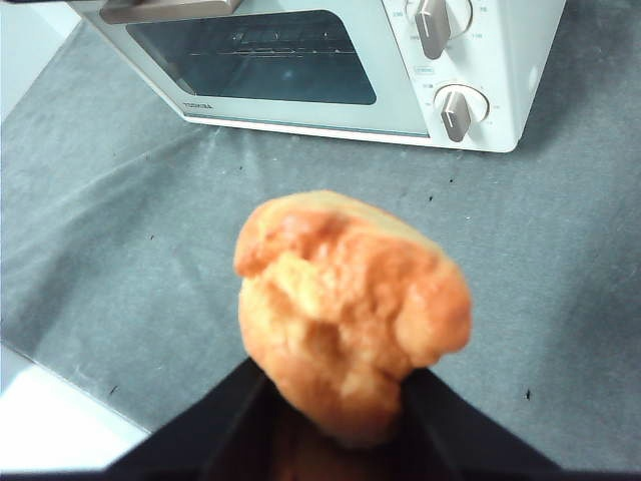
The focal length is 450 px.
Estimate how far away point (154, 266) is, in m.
0.469
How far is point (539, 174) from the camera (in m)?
0.348
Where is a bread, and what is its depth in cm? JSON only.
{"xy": [351, 312], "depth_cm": 8.6}
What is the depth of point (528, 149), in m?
0.361
